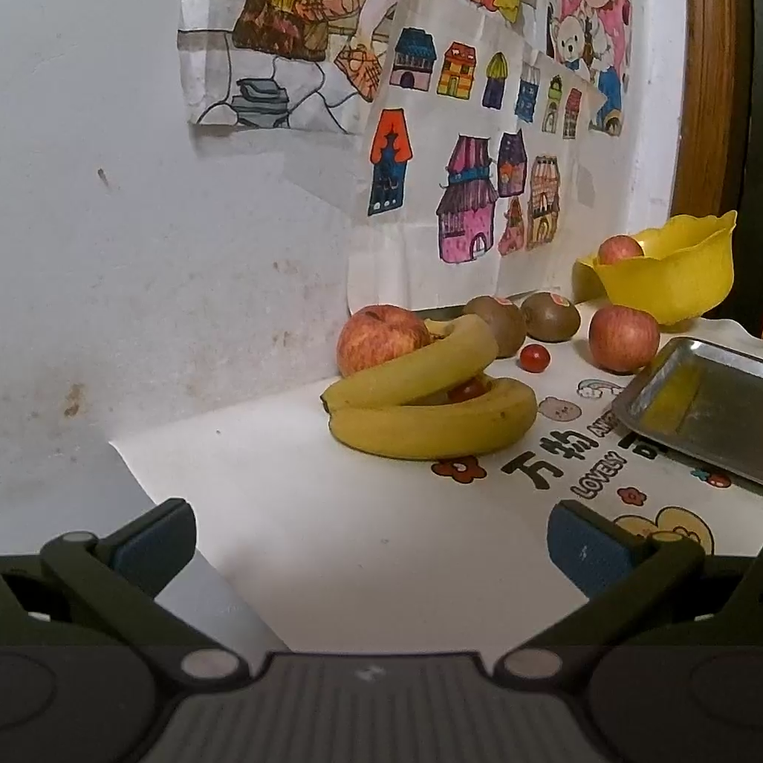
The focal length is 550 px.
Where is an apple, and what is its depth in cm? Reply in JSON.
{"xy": [381, 333], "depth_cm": 36.2}
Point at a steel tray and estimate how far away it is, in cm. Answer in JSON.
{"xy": [740, 413], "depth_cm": 40.9}
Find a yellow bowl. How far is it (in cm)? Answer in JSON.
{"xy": [683, 276], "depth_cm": 53.6}
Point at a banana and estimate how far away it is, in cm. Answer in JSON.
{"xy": [447, 362], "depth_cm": 34.4}
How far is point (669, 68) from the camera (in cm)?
65.4
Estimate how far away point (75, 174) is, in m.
0.233
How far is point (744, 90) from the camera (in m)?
0.680
